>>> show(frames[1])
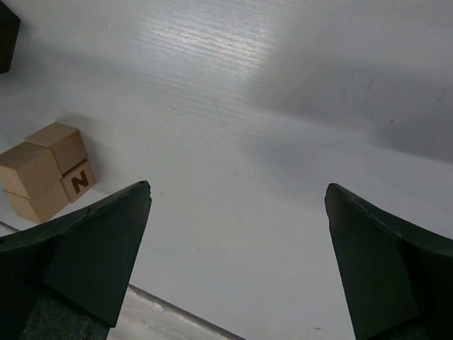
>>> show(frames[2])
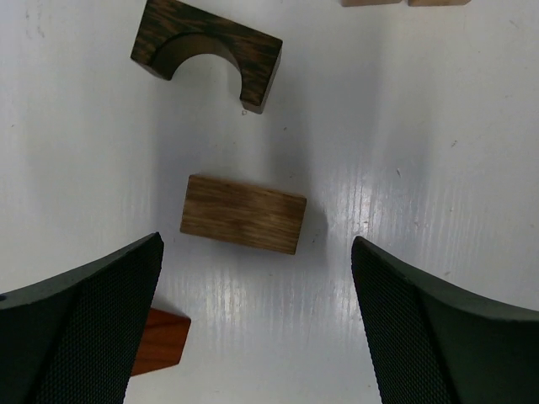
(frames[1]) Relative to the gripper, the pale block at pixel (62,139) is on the left.
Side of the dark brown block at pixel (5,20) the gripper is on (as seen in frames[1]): right
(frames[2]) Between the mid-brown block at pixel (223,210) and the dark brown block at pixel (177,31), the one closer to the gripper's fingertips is the mid-brown block.
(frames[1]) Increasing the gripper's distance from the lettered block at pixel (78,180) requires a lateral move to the right.
